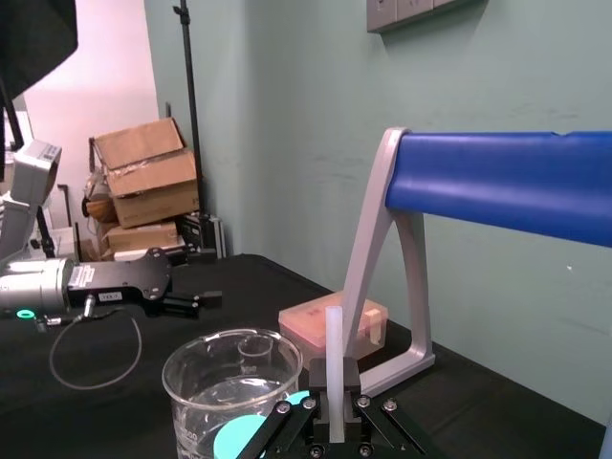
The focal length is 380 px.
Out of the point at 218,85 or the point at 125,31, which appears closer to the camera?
the point at 218,85

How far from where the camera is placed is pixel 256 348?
301 mm

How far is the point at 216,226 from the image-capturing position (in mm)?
1653

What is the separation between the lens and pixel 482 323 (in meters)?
0.740

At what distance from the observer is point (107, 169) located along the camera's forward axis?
1.625 metres

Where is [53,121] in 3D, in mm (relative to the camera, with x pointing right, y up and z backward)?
(-1469, 651, -2133)

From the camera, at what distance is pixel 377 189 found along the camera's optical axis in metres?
0.342

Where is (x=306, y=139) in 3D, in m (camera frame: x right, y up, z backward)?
(-0.010, 0.285, -1.111)

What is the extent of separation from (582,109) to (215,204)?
1533 mm

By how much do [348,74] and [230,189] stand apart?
0.858 meters

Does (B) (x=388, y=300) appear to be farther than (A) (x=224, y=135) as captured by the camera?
No

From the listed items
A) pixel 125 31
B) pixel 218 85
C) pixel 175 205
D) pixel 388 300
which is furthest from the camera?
pixel 125 31

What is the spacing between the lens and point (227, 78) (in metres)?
1.466

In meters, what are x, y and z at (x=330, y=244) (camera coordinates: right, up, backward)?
(0.060, -0.026, -1.107)

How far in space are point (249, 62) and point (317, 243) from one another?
0.683 m

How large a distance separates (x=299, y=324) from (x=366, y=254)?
5.80 inches

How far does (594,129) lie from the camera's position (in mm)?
532

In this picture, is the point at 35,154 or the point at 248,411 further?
the point at 35,154

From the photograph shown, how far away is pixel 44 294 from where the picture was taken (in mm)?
351

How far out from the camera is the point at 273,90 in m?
1.206

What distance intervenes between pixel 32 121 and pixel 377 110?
2128 mm

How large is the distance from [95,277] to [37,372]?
0.175m

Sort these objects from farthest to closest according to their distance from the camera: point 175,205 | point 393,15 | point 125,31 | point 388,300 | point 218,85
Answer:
1. point 125,31
2. point 175,205
3. point 218,85
4. point 388,300
5. point 393,15
